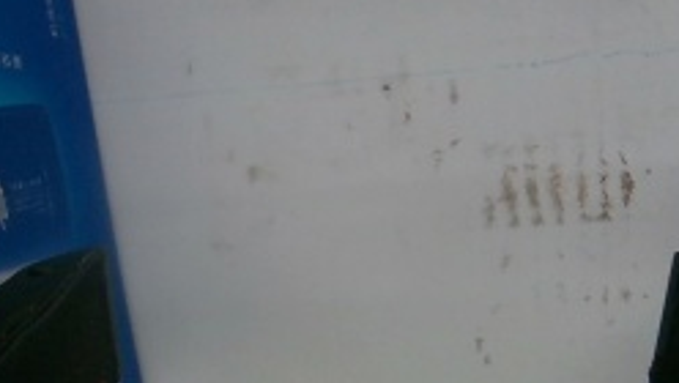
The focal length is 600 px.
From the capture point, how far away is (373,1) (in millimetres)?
282

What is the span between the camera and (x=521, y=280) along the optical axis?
298 millimetres

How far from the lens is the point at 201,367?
311 millimetres

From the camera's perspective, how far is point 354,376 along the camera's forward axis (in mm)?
308

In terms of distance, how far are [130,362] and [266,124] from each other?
0.142m

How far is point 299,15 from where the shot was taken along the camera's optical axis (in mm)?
284

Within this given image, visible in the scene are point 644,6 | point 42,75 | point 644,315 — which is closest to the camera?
point 42,75

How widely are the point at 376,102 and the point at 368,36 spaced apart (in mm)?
30

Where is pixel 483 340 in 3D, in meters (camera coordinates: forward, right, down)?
(0.303, 0.074, 0.077)

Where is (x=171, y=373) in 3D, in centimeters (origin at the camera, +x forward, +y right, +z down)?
(31.2, -9.1, 9.8)

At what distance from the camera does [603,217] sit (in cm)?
29.2

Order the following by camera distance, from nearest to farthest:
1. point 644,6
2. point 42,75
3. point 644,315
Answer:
point 42,75 → point 644,6 → point 644,315

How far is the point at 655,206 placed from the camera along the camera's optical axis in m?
0.290

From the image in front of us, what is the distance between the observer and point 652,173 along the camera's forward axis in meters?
0.288

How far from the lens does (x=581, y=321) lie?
0.300 metres

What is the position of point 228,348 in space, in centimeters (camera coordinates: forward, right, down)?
(30.9, -5.9, 8.4)

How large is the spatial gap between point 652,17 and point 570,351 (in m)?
0.164

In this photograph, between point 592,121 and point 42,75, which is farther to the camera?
point 592,121

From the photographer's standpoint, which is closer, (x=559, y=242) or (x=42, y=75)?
(x=42, y=75)

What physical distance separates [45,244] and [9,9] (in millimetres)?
92

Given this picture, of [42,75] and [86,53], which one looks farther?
[86,53]

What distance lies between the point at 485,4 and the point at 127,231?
206 millimetres

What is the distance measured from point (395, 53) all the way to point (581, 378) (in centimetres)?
19.1
